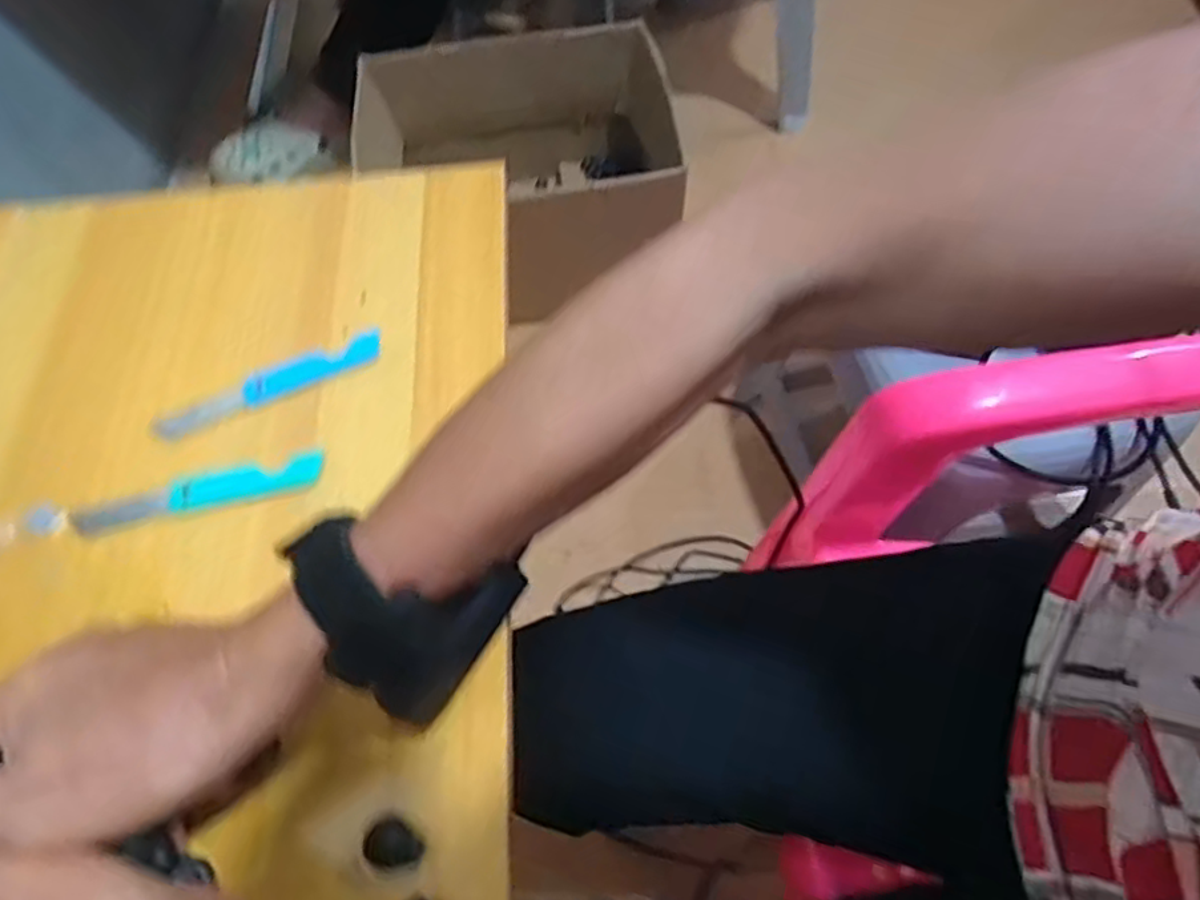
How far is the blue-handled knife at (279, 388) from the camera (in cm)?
39.1
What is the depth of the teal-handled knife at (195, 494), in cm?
36.0
